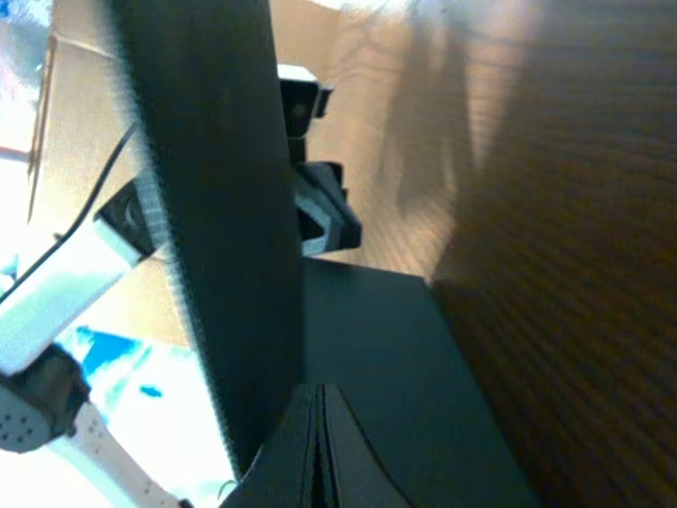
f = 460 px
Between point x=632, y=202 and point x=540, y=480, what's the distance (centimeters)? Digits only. 10.4
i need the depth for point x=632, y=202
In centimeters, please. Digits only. 15.4
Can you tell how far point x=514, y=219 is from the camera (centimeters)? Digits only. 21.6
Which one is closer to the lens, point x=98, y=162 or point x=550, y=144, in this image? point x=550, y=144
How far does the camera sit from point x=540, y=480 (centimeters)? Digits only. 17.2
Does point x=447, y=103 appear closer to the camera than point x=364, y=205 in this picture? yes
